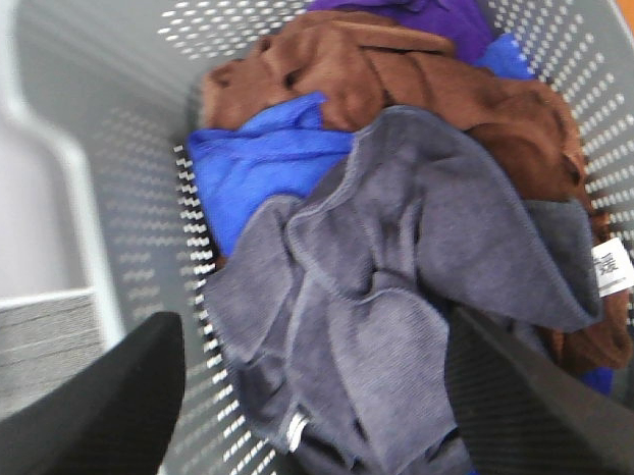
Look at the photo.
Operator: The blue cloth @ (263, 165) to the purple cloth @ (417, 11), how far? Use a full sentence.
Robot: The 3D distance between the blue cloth @ (263, 165) and the purple cloth @ (417, 11) comes to 15.9 cm.
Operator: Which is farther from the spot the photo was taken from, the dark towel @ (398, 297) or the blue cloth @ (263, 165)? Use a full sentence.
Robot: Looking at the dark towel @ (398, 297) and the blue cloth @ (263, 165), the one further back is the blue cloth.
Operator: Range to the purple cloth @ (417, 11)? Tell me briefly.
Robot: The purple cloth @ (417, 11) sits 35.7 cm from the camera.
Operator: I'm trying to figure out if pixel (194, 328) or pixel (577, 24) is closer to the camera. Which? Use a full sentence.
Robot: Of pixel (194, 328) and pixel (577, 24), nearest the camera position is pixel (577, 24).
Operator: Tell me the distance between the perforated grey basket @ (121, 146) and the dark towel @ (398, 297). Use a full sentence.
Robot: From the perforated grey basket @ (121, 146) to the dark towel @ (398, 297) it is 18.8 cm.
